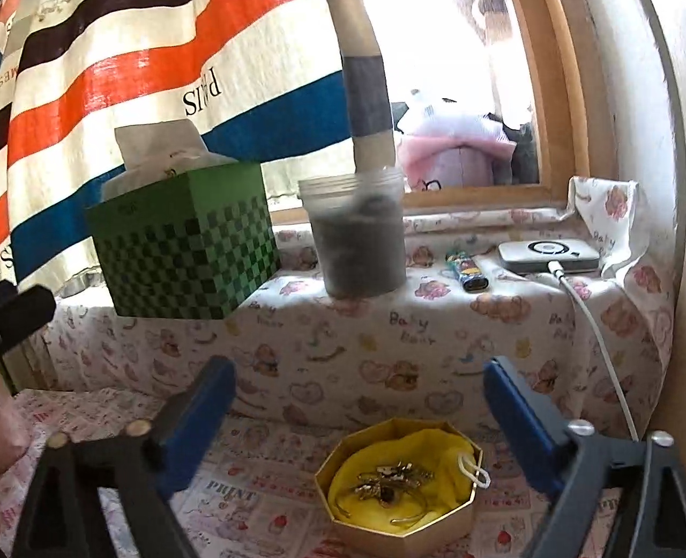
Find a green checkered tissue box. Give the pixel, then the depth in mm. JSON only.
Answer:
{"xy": [185, 248], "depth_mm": 258}

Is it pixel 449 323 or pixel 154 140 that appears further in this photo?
pixel 154 140

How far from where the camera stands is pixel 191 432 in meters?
0.07

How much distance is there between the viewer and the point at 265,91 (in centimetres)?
26.4

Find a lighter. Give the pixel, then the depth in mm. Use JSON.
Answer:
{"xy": [467, 271], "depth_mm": 265}

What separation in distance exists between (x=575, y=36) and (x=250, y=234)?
424 millimetres

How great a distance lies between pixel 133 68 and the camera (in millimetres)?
282

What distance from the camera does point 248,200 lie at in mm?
324

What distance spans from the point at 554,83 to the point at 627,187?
171mm

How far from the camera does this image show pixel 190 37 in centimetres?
31.6

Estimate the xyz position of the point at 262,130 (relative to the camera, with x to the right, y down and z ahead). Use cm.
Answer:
(-8.4, -15.0, 30.5)

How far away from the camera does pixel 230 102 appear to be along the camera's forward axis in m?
0.30

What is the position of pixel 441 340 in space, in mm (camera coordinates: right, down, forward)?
(76, 48, 245)

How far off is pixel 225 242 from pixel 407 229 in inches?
7.29

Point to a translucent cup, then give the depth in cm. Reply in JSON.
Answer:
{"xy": [359, 237], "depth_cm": 26.2}

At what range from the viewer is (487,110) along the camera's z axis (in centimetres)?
36.0

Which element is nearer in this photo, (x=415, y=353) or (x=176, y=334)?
(x=415, y=353)

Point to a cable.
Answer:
(603, 351)

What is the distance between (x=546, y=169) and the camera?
323 mm

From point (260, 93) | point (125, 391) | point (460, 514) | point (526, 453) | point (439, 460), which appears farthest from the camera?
point (125, 391)

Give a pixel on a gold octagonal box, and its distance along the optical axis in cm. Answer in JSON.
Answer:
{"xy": [447, 530], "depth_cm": 15.8}

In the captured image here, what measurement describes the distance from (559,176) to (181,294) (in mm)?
430
